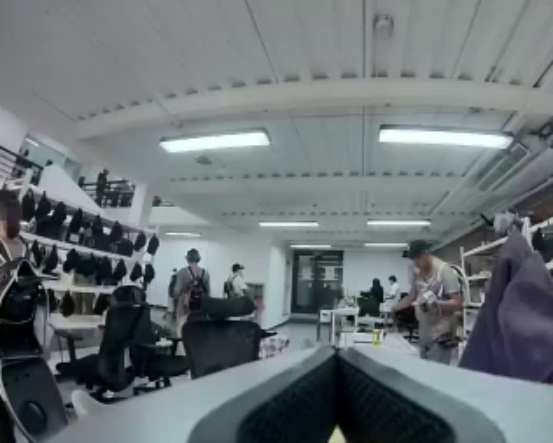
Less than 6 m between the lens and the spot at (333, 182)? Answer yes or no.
yes

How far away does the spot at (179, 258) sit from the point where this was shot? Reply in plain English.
Depth: 5.73 m.

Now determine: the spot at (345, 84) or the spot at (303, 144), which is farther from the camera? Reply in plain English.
That would be the spot at (303, 144).

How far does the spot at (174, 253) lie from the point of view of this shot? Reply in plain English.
5.73 m, roughly.

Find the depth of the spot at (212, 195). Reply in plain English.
Depth: 4.78 m.

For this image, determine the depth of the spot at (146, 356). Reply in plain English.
Estimated at 2.16 m.

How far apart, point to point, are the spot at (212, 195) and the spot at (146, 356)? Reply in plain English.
About 3.09 m apart.

